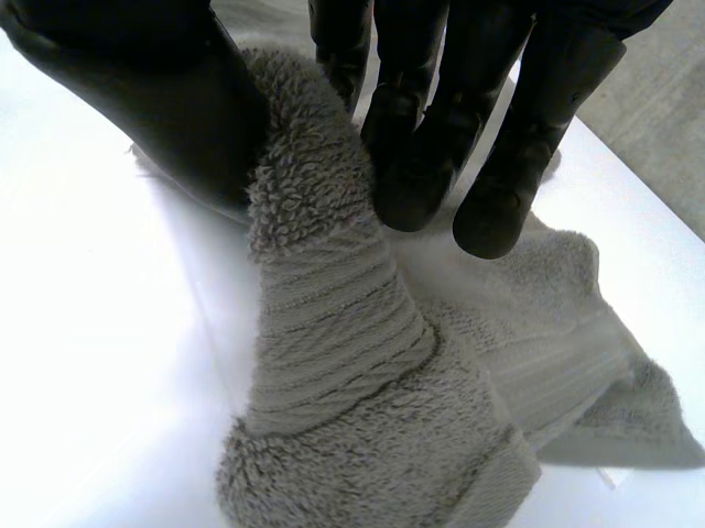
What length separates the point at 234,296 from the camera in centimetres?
21.4

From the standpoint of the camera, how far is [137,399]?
172 millimetres

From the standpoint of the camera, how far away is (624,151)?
0.54 metres

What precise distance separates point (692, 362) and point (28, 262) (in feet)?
1.45

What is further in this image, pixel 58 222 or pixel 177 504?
pixel 58 222

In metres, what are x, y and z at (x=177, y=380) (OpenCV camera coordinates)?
(-0.072, 0.050, 0.182)

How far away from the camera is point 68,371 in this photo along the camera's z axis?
0.553 ft

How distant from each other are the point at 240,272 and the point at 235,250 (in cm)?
1.4

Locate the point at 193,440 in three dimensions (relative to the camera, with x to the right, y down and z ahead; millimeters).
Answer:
(-61, 71, 170)

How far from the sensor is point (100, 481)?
15.2 cm

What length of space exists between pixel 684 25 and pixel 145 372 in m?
0.62

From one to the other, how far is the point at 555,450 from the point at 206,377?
183mm

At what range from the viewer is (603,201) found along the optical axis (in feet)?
1.48

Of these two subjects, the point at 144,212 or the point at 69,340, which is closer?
the point at 69,340

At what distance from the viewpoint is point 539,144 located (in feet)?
0.36

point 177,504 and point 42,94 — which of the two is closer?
point 177,504

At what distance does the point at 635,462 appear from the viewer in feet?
0.80
